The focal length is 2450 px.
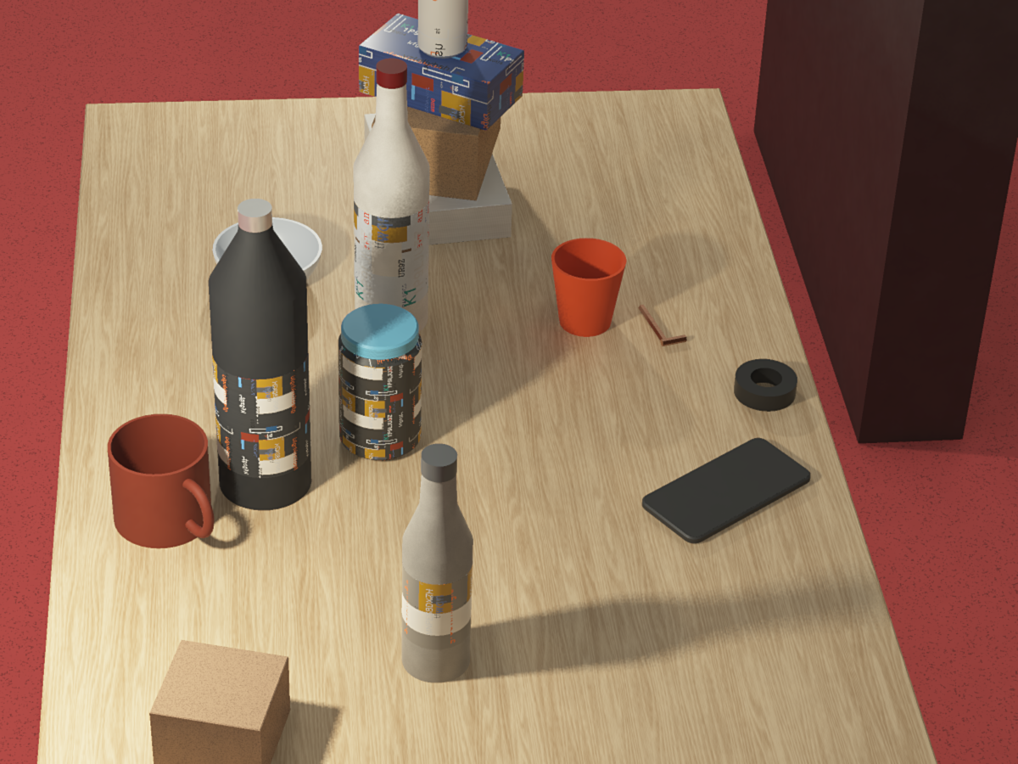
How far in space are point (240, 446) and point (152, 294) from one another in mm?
371

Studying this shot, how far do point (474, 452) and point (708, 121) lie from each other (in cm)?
68.2

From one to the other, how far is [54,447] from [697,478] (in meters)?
1.492

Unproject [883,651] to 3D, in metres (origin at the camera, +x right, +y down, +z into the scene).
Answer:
(0.333, 0.239, 2.179)

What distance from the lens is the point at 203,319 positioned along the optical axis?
8.348 ft

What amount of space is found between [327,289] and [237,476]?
0.363 meters

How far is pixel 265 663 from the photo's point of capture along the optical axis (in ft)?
6.731

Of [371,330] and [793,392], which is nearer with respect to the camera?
[371,330]

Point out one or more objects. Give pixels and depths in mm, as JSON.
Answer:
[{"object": "bottle", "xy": [437, 575], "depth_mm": 2055}, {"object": "hex key", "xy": [659, 332], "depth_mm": 2539}]

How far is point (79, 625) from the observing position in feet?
7.136

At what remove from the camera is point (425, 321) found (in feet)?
8.344

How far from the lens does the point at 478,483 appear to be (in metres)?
2.347

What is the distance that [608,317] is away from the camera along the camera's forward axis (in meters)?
2.534

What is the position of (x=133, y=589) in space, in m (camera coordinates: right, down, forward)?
(-0.339, 0.187, 2.214)

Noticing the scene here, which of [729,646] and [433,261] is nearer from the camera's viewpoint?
[729,646]

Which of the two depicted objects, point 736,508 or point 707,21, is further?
point 707,21

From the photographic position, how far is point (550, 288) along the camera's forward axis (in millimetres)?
2608

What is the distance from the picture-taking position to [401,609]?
7.229 ft
